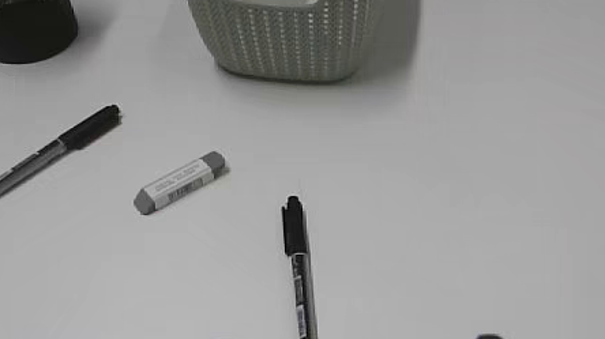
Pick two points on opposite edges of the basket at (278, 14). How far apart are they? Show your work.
Actual span ≈ 13.6 cm
Edge pixels: (192, 15), (379, 15)
Span in the image = 379 − 192 = 187 px
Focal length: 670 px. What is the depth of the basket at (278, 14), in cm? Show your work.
Distance from the camera = focal length × actual span / span in the image = 670 × 13.6 / 187 = 48.7 cm
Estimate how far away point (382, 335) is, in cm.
38.7
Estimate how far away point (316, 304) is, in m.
0.399
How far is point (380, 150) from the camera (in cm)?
48.3
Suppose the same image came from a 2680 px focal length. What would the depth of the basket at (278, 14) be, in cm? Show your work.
Distance from the camera = focal length × actual span / span in the image = 2680 × 13.6 / 187 = 194.9 cm
